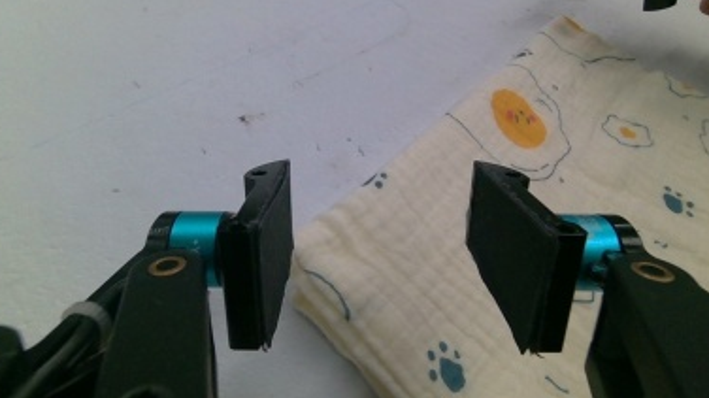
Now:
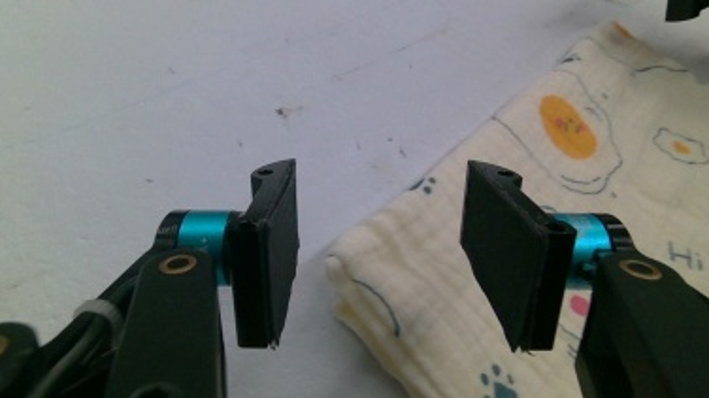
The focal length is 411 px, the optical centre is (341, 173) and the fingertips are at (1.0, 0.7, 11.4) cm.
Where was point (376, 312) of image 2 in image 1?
[327, 299]
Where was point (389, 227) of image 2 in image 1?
[341, 220]
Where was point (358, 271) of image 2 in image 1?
[310, 262]
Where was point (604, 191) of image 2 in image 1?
[552, 177]
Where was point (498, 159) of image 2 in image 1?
[450, 153]
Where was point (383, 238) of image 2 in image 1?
[336, 231]
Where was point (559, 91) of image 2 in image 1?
[510, 85]
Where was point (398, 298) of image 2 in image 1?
[348, 286]
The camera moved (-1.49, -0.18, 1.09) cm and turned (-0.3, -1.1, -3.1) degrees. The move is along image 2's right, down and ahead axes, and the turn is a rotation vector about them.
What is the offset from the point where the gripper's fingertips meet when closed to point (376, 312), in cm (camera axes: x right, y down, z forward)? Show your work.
Match in image 1: (327, 299)
Lens distortion: small
With the camera's turn undone = (327, 299) rotated by (0.3, 1.1, 3.1) degrees = (328, 296)
Parallax in x = 328 - 376 = -48 px
Pixels from centre = 328 - 341 = -13 px
Depth = (focal length * move right - pixels from centre * move ahead) / parallax = (411 * (-1.49) - (-13) * 1.09) / (-48) = (-612.39 - (-14.17)) / (-48) = -598.22 / (-48) = 12.5 cm
Right of the camera = (x - centre x) * depth / focal length = (376 - 341) * 12.5 / 411 = 1.1 cm
Down from the camera = (y - centre y) * depth / focal length = (312 - 173) * 12.5 / 411 = 4.2 cm
From the fingertips = (right, down, depth) - fingertips = (1.1, 4.2, 12.5) - (1.0, 0.7, 11.4) = (0.1, 3.5, 1.1) cm
Between the fingers? no
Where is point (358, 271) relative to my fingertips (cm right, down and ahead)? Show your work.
Match in image 1: (310, 262)
Lens distortion: small
With the camera's turn undone = (310, 262) rotated by (0.3, 1.1, 3.1) degrees = (313, 258)
Parallax in x = 313 - 358 = -45 px
Pixels from centre = 313 - 341 = -28 px
Depth = (focal length * move right - pixels from centre * move ahead) / parallax = (411 * (-1.49) - (-28) * 1.09) / (-45) = (-612.39 - (-30.52)) / (-45) = -581.87 / (-45) = 12.9 cm
Right of the camera = (x - centre x) * depth / focal length = (358 - 341) * 12.9 / 411 = 0.5 cm
Down from the camera = (y - centre y) * depth / focal length = (271 - 173) * 12.9 / 411 = 3.1 cm
From the fingertips = (right, down, depth) - fingertips = (0.5, 3.1, 12.9) - (1.0, 0.7, 11.4) = (-0.5, 2.4, 1.5) cm
Between the fingers? no
